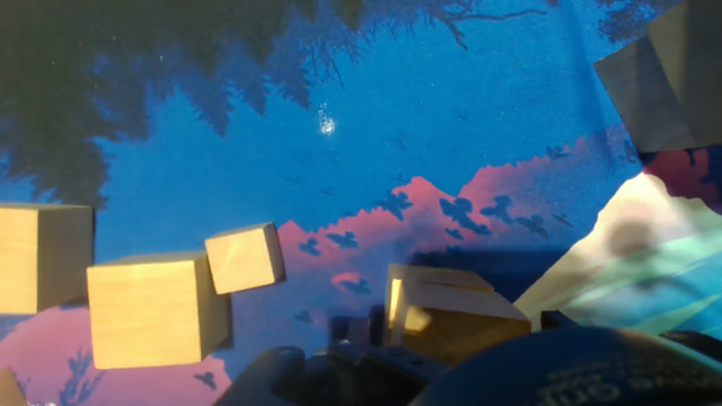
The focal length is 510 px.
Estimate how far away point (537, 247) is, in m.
0.29
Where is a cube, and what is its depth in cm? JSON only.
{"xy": [159, 310], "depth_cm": 23.9}
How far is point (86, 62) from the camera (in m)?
0.28
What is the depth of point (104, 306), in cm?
23.9
